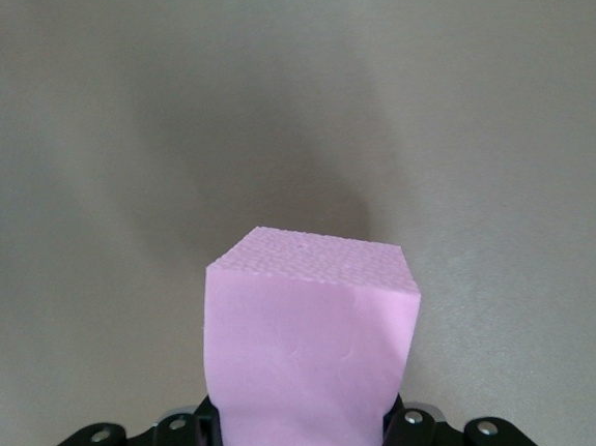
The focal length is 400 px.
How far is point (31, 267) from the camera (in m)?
0.23
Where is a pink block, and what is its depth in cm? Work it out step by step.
Pixel: (312, 313)
Endpoints: (204, 337), (403, 366)
Size in pixels = √((403 - 204)² + (366 - 337)²) = 201 px
Real size ≈ 5.7 cm
Depth = focal length · real size / size in pixels = 400 · 5.7 / 201 = 11.3 cm
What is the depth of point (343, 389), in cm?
11.4
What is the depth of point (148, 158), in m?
0.22
